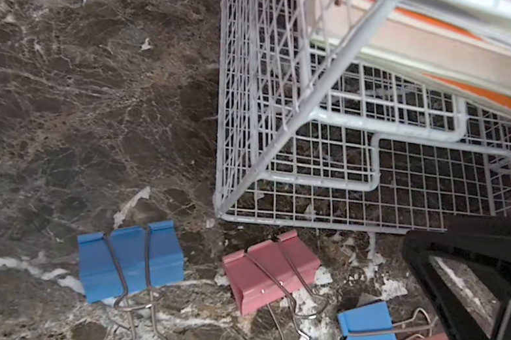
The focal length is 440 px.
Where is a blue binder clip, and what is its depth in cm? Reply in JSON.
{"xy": [128, 260], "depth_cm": 22.4}
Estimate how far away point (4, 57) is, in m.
0.25
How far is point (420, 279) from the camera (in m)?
0.21
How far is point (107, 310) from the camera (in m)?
0.24
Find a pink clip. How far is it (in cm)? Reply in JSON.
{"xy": [263, 268], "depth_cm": 25.3}
